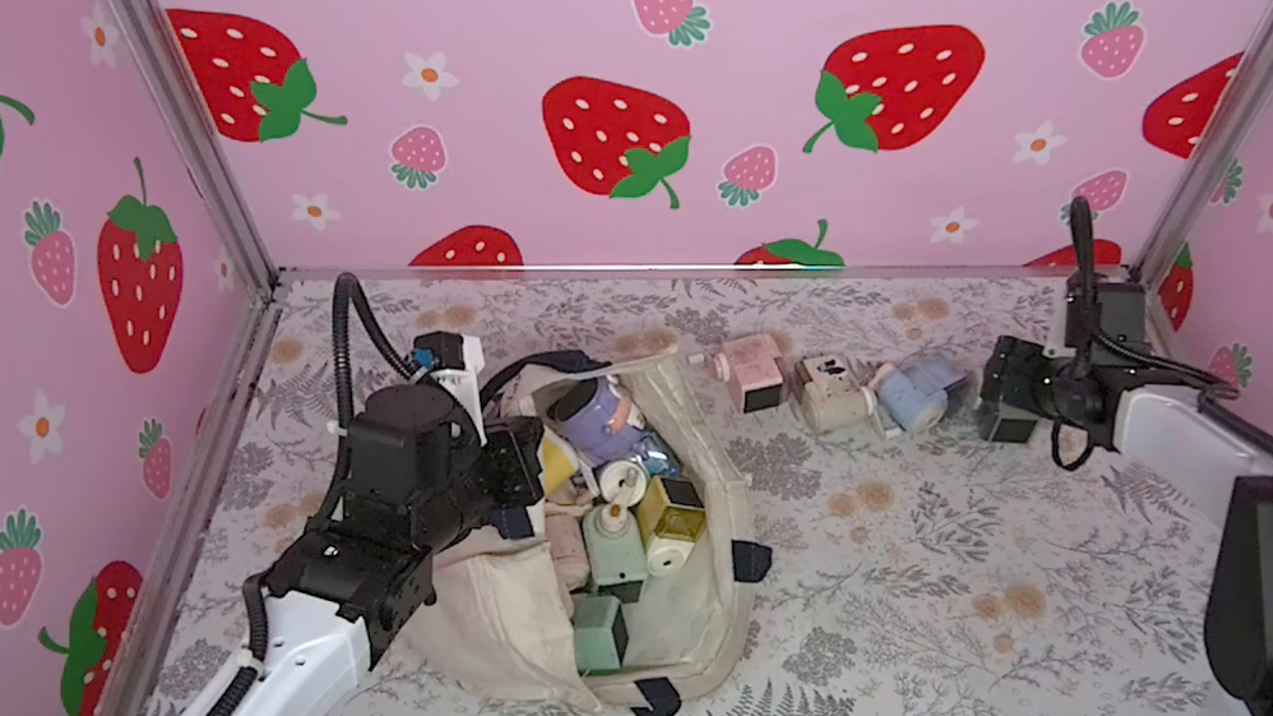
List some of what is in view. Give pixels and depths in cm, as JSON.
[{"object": "pink pencil sharpener", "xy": [754, 359], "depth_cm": 107.6}]
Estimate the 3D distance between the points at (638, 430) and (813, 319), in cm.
36.3
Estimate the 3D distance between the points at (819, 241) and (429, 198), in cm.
51.1
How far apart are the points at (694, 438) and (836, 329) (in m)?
0.399
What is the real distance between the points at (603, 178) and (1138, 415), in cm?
69.1
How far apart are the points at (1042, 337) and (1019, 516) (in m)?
0.273
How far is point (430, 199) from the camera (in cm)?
118.0
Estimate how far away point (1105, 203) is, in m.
1.199
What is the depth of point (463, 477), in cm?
68.5
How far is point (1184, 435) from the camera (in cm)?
63.8
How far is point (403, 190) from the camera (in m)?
1.171
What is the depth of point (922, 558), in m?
0.977
